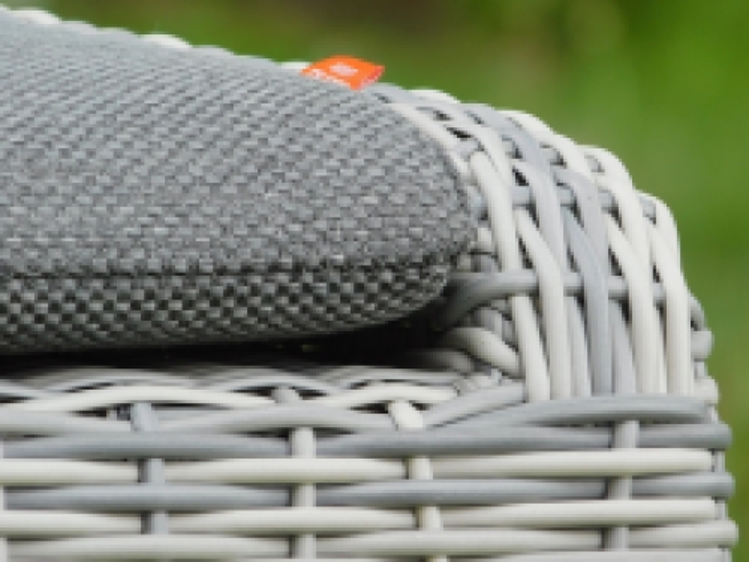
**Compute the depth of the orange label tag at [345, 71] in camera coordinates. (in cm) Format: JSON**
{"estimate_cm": 53.0}

